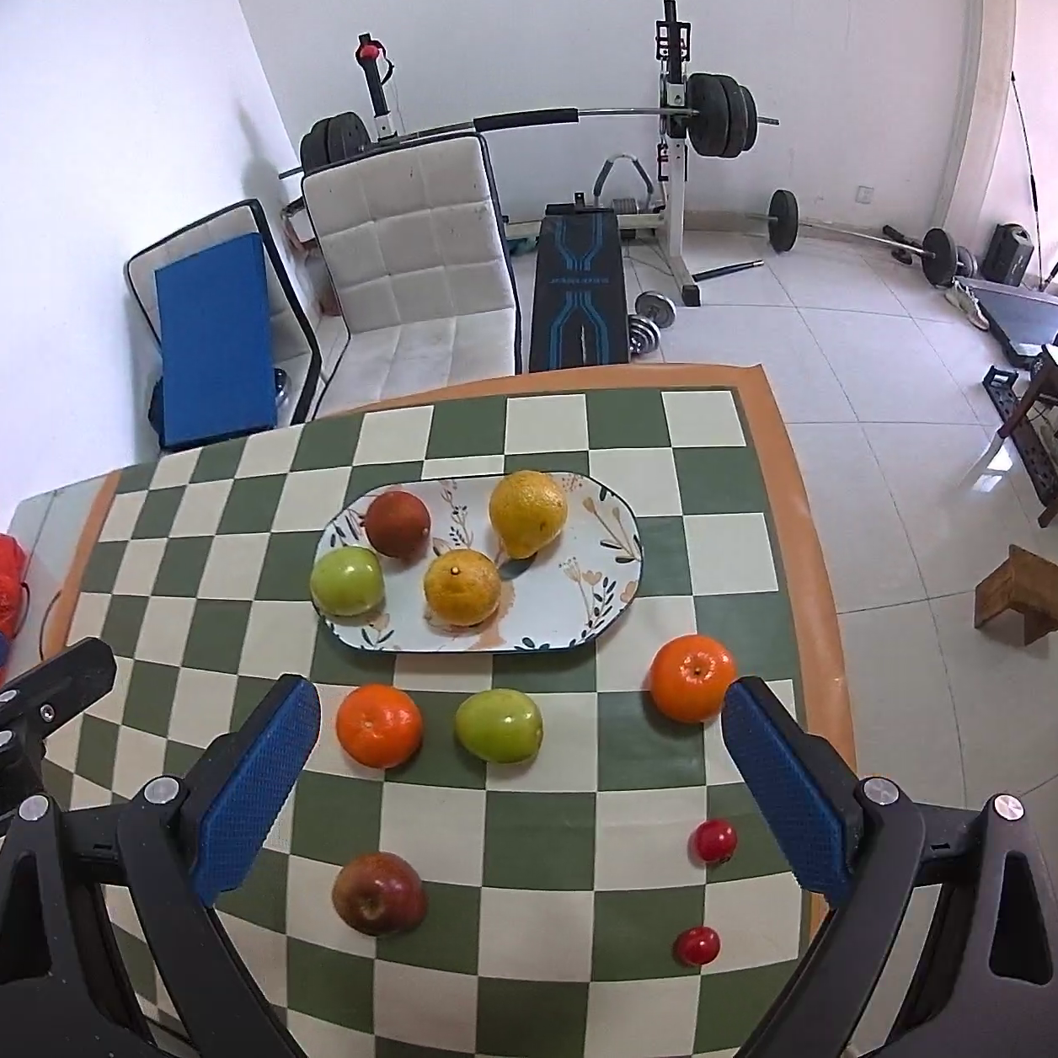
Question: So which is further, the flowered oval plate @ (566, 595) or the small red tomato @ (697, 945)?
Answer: the flowered oval plate

